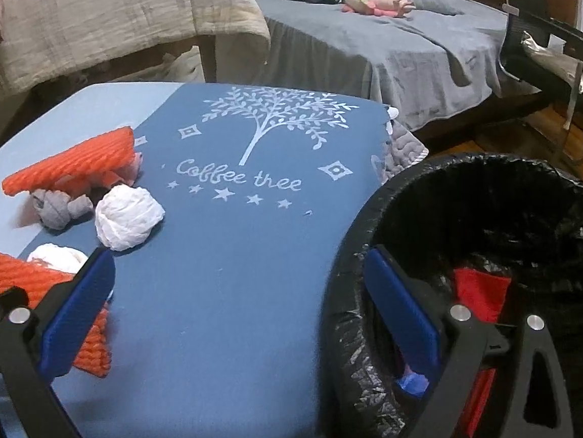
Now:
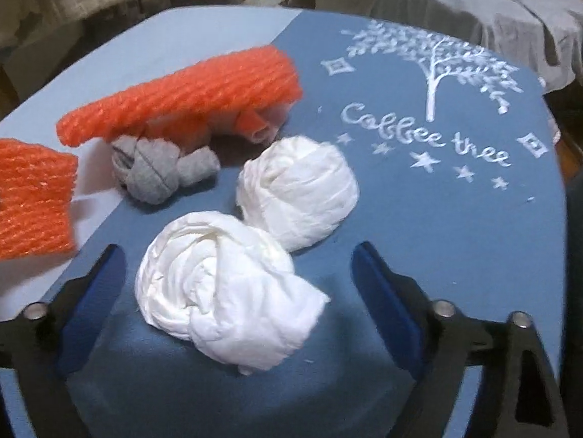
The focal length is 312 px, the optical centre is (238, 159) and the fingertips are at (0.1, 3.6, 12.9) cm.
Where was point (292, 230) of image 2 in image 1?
[116, 236]
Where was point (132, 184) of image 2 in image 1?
[44, 217]
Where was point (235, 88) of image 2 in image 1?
[92, 160]
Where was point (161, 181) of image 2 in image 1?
[58, 215]
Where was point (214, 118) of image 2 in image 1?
[90, 177]
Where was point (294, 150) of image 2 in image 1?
[116, 192]
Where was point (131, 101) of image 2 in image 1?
[39, 169]
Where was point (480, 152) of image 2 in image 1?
[275, 183]
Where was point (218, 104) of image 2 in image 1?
[83, 170]
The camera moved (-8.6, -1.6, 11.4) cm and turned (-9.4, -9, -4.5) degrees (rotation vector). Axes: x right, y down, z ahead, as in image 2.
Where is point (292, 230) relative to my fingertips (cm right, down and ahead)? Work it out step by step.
Same point in image 1: (116, 236)
Lens distortion: too large to triangulate
Depth by eye ≈ 13.3 cm
Right of the camera = (x - centre x) · depth / focal length = (292 - 238) · 13.3 / 312 = 2.3 cm
Down from the camera = (y - centre y) · depth / focal length = (230 - 159) · 13.3 / 312 = 3.0 cm
Offset = (right, down, depth) - fingertips = (2.3, 3.0, 13.3) - (0.1, 3.6, 12.9) = (2.2, -0.6, 0.4) cm
Is that point where the fingertips would close? maybe
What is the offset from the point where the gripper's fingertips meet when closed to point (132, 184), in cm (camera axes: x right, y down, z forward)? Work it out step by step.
Same point in image 1: (44, 217)
Lens distortion: too large to triangulate
Depth by eye ≈ 16.6 cm
Right of the camera ≈ -5.9 cm
Down from the camera ≈ 1.3 cm
Offset = (right, down, depth) - fingertips = (-5.9, 1.3, 16.6) - (0.1, 3.6, 12.9) = (-6.0, -2.3, 3.7) cm
Is that point where the fingertips would close? no
